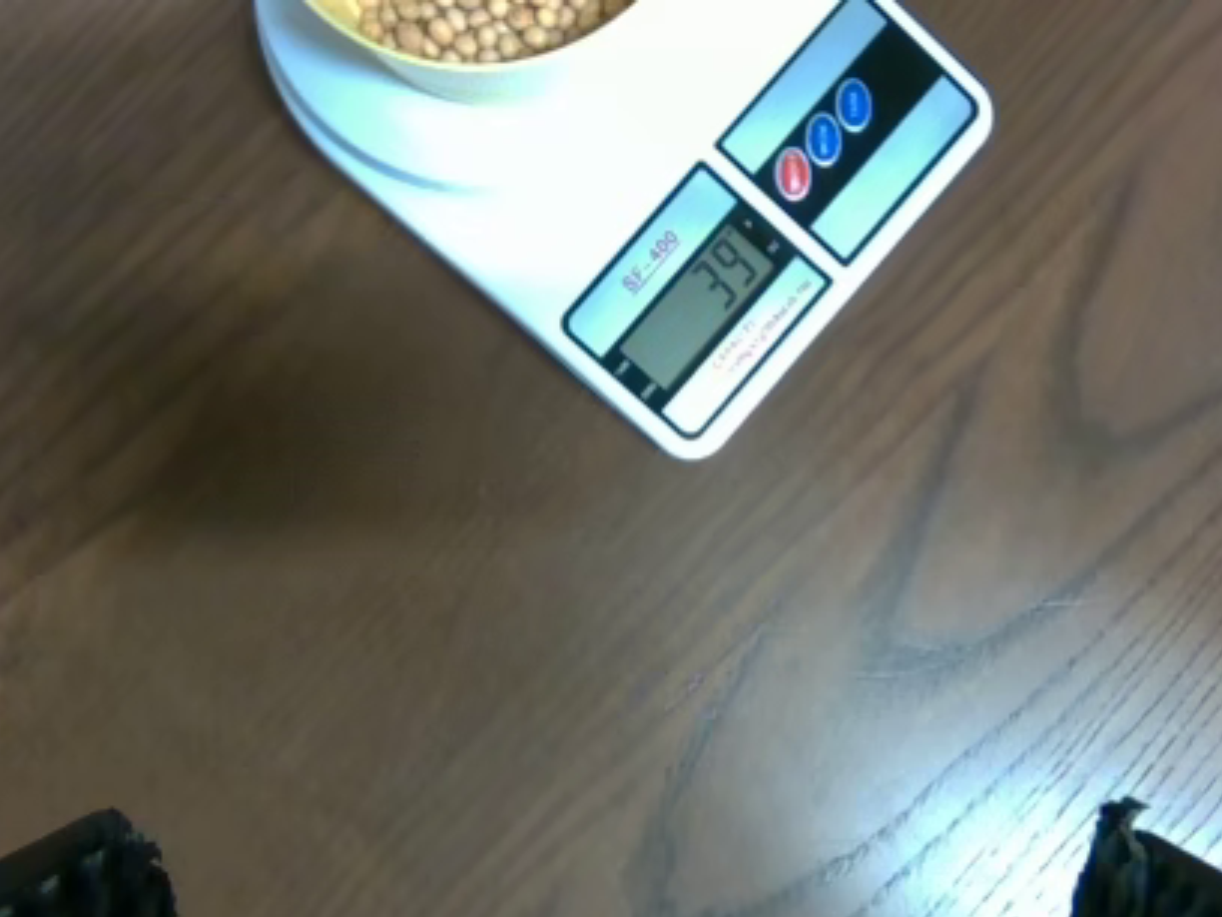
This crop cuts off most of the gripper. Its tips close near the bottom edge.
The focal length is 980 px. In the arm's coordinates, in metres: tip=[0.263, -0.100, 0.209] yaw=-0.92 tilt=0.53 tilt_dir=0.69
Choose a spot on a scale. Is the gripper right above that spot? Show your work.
Scale: pixel (672, 205)
Spot straight below the gripper: (635, 698)
Offset right in the image ≈ 0.011 m
Offset up in the image ≈ 0.151 m
Image right, in the arm's axes = (cos(yaw), sin(yaw)) = (cos(-0.92), sin(-0.92)) = (0.606, -0.796)
Image up, in the arm's axes = (-sin(yaw), cos(yaw)) = (0.796, 0.606)
Move = offset right × image right + offset up × image up = 0.011 × (0.606, -0.796) + 0.151 × (0.796, 0.606) = (0.127, 0.083) m
Goal = tip + move = (0.263, -0.100) + (0.127, 0.083) = (0.390, -0.017) m
Distance to move = √(0.127² + 0.083²) = 0.152 m
Lined up (within 0.02 m)? 0.152 ≥ 0.02, so no
